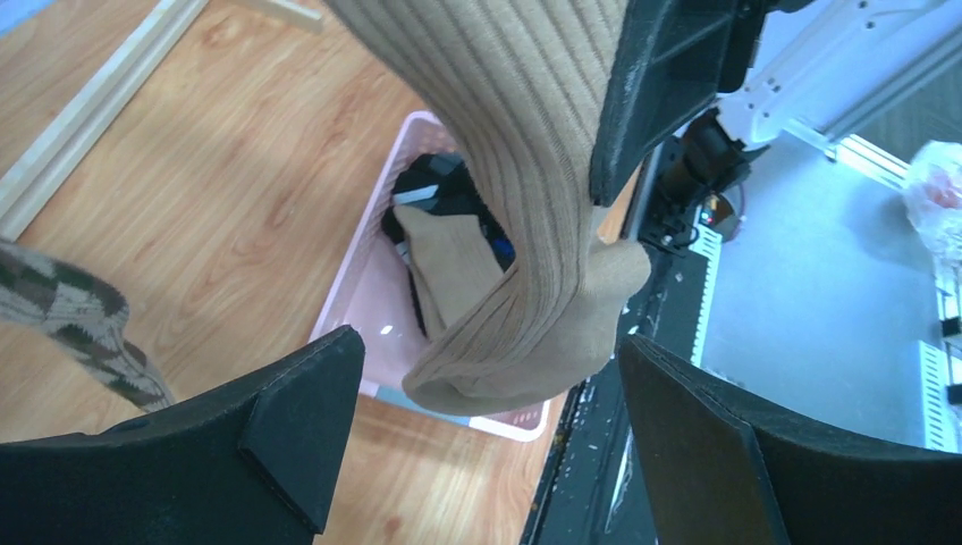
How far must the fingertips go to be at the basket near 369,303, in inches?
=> Looks like 14.7 in.
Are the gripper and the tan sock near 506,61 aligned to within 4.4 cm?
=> No.
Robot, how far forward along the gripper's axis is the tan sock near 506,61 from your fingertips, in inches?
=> 0.6 in in the pointing direction.
